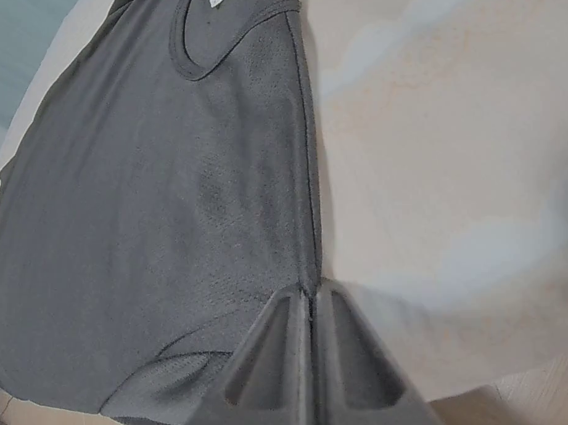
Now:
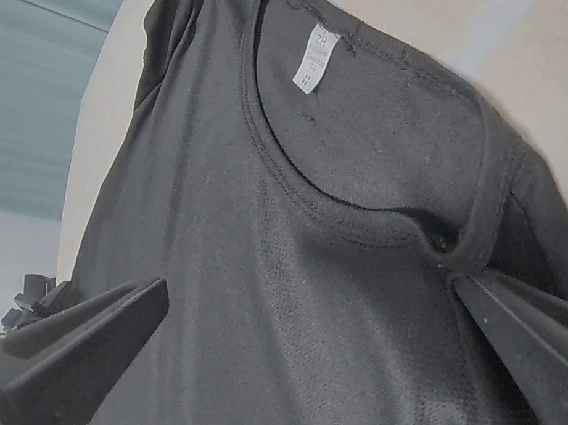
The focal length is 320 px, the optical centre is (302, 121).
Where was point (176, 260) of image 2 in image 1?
[95, 118]
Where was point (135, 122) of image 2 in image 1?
[103, 29]
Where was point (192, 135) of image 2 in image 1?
[139, 33]
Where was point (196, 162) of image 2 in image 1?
[134, 51]
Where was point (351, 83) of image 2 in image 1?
[233, 2]
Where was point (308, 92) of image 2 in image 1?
[212, 7]
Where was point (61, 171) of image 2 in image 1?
[25, 83]
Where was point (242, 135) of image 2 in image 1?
[167, 31]
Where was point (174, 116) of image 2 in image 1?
[133, 22]
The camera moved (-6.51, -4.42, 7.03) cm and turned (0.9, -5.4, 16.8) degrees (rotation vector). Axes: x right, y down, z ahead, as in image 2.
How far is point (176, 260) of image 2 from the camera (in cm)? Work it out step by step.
In image 1: (95, 118)
Lens distortion: too large to triangulate
Estimated depth ≈ 19.8 cm
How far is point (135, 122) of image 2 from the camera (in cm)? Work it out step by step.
In image 1: (103, 29)
Lens distortion: too large to triangulate
Estimated depth ≈ 32.2 cm
